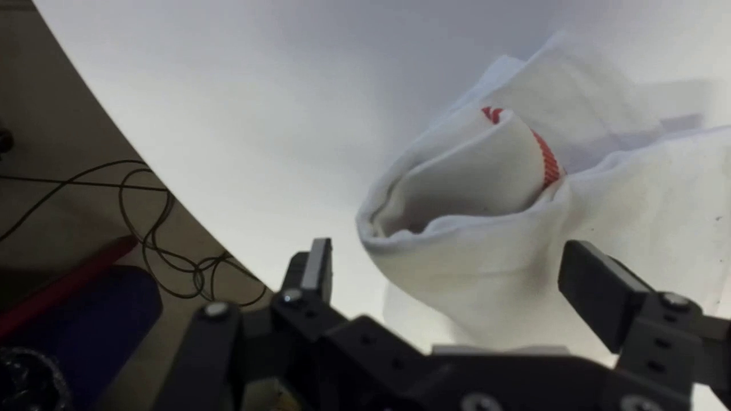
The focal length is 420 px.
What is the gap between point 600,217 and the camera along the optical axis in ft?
0.596

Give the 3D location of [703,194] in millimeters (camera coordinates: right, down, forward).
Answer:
(146, -5, 180)

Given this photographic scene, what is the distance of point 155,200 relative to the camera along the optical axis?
1.160 m

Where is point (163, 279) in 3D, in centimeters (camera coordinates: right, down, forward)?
(-60.8, 22.3, 126.0)

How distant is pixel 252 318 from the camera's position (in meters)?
0.112

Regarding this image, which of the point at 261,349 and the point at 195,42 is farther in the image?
the point at 195,42

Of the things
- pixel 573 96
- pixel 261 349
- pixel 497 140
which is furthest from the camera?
pixel 573 96

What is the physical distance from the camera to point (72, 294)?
41.38 inches

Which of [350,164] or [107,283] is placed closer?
[350,164]

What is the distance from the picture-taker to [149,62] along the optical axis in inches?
8.45

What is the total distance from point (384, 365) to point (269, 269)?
18.3cm

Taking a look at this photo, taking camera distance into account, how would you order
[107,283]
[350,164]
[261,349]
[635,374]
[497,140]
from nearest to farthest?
[635,374], [261,349], [497,140], [350,164], [107,283]

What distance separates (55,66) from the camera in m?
1.039

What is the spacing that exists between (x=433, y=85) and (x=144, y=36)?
146mm

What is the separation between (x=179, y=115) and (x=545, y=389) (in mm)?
212

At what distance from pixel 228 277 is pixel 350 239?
3.556 ft

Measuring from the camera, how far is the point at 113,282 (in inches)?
45.41

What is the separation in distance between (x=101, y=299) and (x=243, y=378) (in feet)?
3.930

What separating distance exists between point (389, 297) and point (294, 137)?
110 millimetres

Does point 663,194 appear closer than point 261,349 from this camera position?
No

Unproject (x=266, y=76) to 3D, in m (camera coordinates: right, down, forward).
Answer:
(-0.049, -0.064, 0.209)

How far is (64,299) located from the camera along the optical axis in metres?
1.028

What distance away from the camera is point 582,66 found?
0.188 metres
